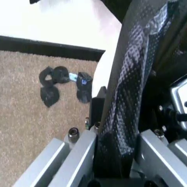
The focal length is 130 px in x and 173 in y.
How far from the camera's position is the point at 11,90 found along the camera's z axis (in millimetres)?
429

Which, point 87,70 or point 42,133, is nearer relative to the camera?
point 42,133

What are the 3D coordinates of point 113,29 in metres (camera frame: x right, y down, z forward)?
(0.075, -0.176, 0.459)

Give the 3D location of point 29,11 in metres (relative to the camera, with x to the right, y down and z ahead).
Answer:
(-0.187, -0.181, 0.371)

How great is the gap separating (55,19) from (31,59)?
0.168 m

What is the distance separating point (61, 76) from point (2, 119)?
0.220 m

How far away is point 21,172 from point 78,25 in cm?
38.2

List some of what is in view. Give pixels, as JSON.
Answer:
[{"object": "trash bin", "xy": [106, 72]}]

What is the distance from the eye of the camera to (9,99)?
41.9 cm

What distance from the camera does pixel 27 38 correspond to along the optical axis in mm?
443

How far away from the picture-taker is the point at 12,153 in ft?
1.210

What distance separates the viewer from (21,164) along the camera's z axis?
0.364 metres

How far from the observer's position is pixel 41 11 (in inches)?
14.81

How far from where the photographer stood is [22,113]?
41.6 centimetres

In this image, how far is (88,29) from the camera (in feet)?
1.465

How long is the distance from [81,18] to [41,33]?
143 mm

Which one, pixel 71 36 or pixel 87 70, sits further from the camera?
pixel 87 70

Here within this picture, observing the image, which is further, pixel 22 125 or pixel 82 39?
pixel 82 39
